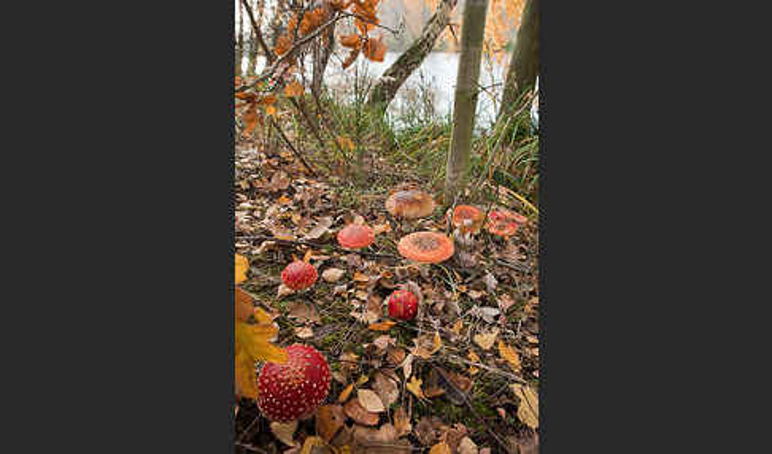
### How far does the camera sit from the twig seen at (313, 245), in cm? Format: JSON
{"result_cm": 107.9}

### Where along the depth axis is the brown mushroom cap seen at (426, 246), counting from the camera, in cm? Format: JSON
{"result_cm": 105.1}

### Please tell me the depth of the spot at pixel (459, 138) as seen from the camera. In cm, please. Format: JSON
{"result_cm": 113.8}

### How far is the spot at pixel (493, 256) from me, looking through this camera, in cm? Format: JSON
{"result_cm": 109.8}

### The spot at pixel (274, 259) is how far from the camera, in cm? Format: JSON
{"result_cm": 100.7}

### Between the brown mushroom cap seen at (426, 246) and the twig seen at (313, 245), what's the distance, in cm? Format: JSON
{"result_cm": 26.2}

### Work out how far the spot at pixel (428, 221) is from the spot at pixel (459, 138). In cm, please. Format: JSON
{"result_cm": 22.2}

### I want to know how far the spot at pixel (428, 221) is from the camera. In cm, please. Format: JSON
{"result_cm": 110.3}

